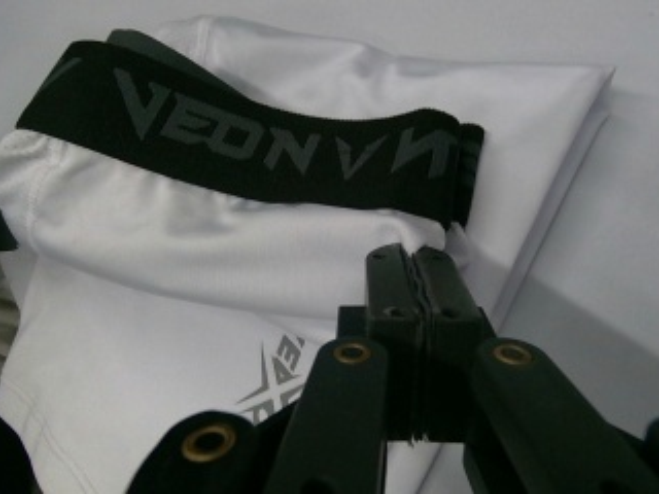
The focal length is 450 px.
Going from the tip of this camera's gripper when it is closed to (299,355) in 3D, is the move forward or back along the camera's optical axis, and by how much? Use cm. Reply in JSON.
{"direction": "forward", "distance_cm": 3.0}

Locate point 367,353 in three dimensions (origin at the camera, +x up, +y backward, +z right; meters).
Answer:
(-0.017, -0.071, 0.006)

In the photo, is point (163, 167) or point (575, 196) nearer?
point (575, 196)

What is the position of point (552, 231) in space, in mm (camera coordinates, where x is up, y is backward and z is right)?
(4, -124, 64)

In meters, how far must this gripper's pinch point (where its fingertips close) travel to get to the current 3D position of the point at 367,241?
0.018

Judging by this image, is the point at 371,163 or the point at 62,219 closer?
the point at 371,163

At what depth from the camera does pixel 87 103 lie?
15.3 centimetres

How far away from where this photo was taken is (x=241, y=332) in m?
0.161

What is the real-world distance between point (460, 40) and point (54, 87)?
14.5cm

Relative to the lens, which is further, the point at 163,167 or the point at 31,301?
the point at 31,301

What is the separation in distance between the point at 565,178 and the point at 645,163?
21 millimetres

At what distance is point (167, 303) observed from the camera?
0.603ft

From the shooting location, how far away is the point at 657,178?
4.61 inches

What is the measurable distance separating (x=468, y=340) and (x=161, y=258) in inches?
4.46

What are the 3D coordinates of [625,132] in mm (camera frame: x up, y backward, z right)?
(34, -126, 88)

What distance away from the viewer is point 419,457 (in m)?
0.116

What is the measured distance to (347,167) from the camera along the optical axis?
0.141m

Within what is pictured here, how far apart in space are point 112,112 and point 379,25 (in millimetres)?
115

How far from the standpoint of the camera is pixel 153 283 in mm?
161

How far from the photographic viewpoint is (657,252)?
0.361 feet

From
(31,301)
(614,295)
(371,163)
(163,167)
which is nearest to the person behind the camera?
(614,295)

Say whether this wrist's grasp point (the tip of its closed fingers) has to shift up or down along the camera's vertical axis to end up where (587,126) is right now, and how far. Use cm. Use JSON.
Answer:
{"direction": "up", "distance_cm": 4.6}

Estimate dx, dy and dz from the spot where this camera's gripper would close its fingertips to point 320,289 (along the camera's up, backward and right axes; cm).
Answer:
(-0.4, -2.0, -1.9)

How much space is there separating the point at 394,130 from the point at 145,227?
3.56 inches

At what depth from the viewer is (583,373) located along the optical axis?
107 mm

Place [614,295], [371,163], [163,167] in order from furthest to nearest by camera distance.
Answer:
[163,167] > [371,163] > [614,295]

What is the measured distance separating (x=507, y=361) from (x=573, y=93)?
4.08 inches
